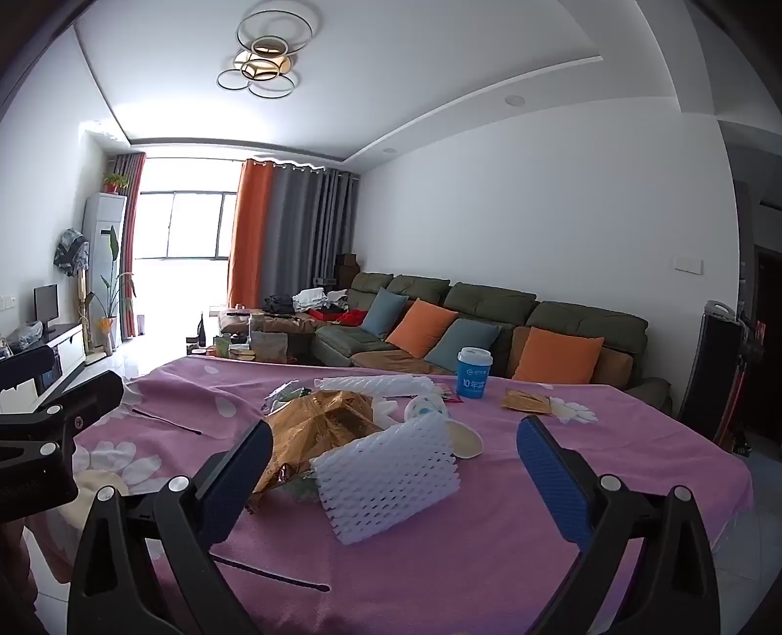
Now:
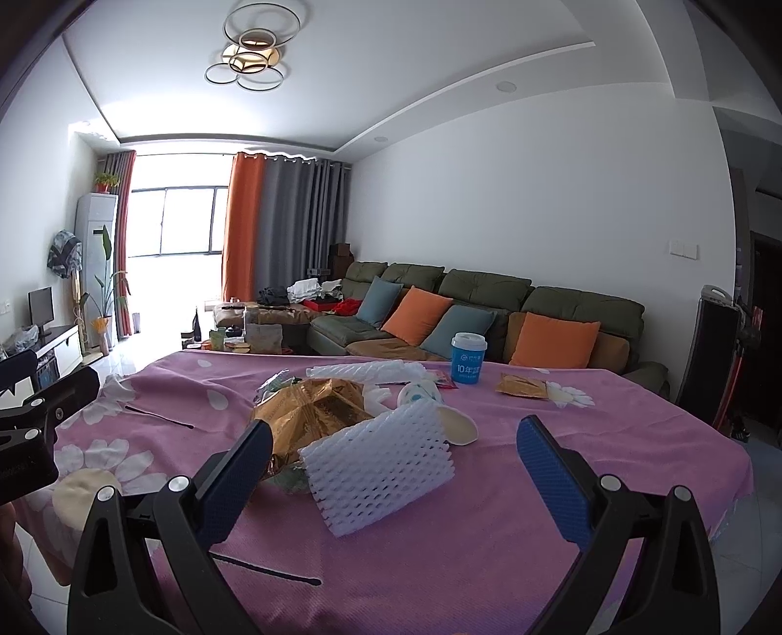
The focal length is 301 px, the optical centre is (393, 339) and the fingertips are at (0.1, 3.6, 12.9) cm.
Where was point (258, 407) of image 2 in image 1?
[270, 416]
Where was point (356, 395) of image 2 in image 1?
[366, 407]
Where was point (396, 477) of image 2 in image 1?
[404, 487]
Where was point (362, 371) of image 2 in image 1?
[372, 384]
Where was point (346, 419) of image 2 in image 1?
[356, 431]
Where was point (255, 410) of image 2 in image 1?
[266, 419]
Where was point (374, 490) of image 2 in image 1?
[383, 500]
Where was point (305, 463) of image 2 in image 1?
[316, 473]
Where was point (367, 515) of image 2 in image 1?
[375, 524]
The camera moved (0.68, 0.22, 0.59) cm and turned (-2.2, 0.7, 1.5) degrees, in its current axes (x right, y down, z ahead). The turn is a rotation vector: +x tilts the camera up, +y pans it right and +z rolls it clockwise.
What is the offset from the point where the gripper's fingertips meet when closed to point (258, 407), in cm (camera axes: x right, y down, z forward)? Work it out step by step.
In image 1: (270, 416)
Lens distortion: too large to triangulate
Estimated depth ≈ 22.8 cm
Right of the camera ≈ -11.2 cm
Down from the camera ≈ 5.6 cm
Offset = (right, down, depth) − fingertips = (-11.2, 5.6, 22.8) − (0.1, 3.6, 12.9) = (-11.3, 2.0, 9.9) cm
Would the fingertips close on that exact spot? no
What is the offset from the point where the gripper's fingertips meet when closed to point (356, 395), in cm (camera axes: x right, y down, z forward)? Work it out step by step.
In image 1: (366, 407)
Lens distortion: small
With the camera's turn undone = (366, 407) rotated by (2.2, -0.7, -1.5) degrees = (364, 396)
Disparity in x = 364 − 356 = 8 px, too small to triangulate
Estimated depth ≈ 26.1 cm
Right of the camera = (x − centre x) × depth / focal length = (356 − 393) × 26.1 / 301 = -3.2 cm
Down from the camera = (y − centre y) × depth / focal length = (395 − 339) × 26.1 / 301 = 4.9 cm
Offset = (right, down, depth) − fingertips = (-3.2, 4.9, 26.1) − (0.1, 3.6, 12.9) = (-3.3, 1.3, 13.2) cm
Would the fingertips close on that exact spot? no
